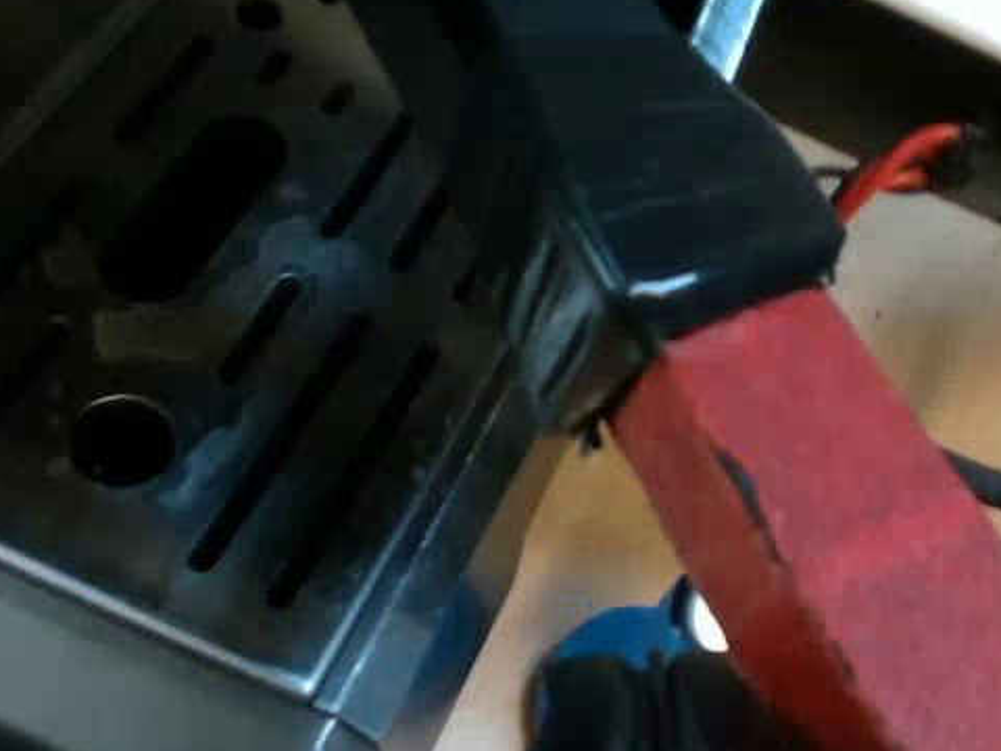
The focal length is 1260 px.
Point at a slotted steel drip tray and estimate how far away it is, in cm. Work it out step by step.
Position in the image: (213, 378)
Opposite edges: (5, 167), (448, 472)
Apparent size = √((448 − 5)² + (472 − 167)²) = 538 px
Physical size ≈ 10.9 cm
Distance = focal length × physical size / apparent size = 1260 × 10.9 / 538 = 25.5 cm
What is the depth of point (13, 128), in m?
0.262
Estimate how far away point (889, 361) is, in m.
0.371
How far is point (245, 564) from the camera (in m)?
0.232
